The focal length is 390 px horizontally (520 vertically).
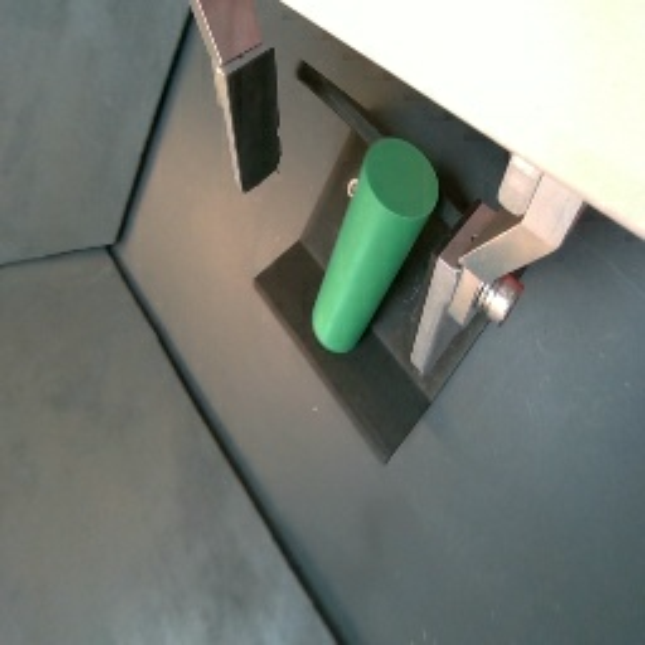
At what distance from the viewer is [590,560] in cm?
20.2

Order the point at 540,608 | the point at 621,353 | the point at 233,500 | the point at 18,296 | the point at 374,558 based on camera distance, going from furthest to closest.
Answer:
the point at 18,296 → the point at 233,500 → the point at 374,558 → the point at 540,608 → the point at 621,353

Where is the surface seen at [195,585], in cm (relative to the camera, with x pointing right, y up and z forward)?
(-8.9, -14.7, 29.0)

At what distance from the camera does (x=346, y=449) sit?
27.3cm

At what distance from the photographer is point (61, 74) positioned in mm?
322

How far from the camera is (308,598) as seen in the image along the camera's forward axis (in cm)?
28.9

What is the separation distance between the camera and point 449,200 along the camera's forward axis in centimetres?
18.4

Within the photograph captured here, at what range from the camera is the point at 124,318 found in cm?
36.9

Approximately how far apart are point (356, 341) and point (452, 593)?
0.13 m

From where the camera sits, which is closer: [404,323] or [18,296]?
[404,323]

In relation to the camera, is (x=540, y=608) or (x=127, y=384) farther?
(x=127, y=384)

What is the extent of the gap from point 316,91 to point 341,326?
9.1 centimetres

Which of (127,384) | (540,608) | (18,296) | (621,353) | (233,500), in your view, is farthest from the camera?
(18,296)

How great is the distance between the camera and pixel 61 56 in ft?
1.04

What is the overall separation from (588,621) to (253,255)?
266 millimetres

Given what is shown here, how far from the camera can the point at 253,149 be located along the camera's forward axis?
148mm

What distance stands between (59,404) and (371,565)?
27.9cm

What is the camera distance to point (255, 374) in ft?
1.02

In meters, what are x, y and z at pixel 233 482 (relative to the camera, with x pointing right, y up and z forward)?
(-0.066, -0.097, 0.316)

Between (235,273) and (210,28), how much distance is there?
0.20 metres

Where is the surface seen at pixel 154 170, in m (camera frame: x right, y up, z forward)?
(-0.145, 0.104, 0.355)

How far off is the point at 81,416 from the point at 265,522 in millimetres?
172

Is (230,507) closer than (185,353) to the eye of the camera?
Yes
